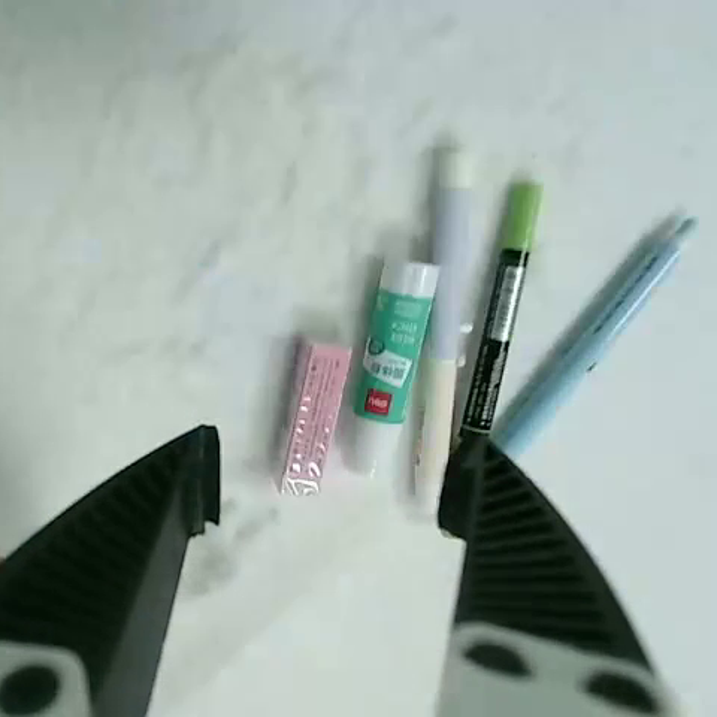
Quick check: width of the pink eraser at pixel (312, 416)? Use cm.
1.9 centimetres
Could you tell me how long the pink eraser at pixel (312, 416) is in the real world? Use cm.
6.1 centimetres
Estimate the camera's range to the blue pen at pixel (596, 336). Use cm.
27.0 centimetres
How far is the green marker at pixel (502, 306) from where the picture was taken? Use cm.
26.0 centimetres
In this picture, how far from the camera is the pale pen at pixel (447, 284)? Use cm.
25.8 centimetres
